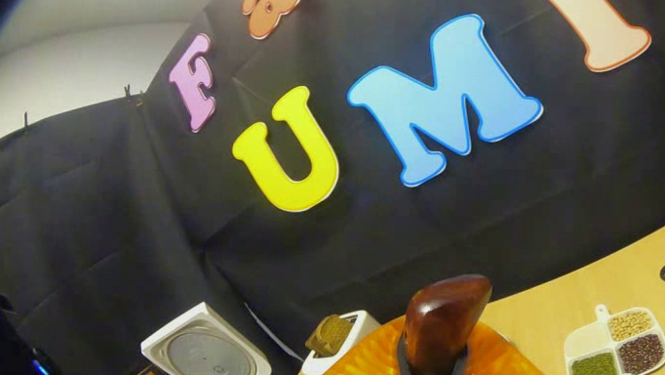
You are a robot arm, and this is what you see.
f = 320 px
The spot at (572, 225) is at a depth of 20.0in.
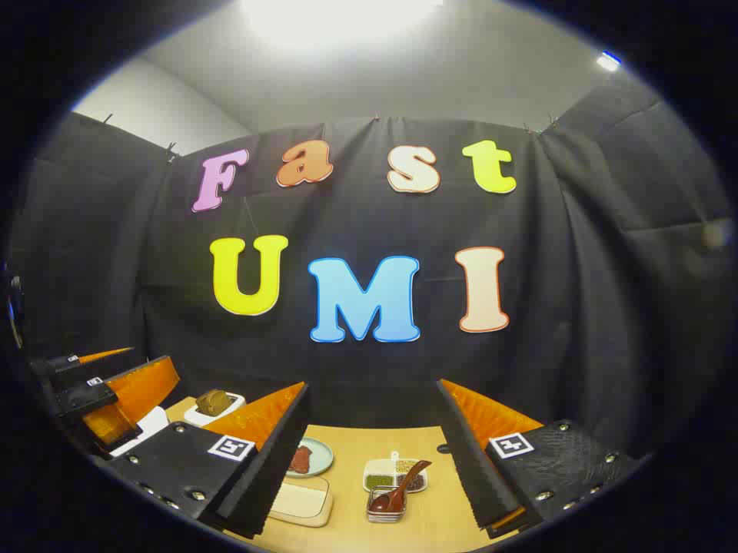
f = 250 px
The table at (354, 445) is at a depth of 23.1in.
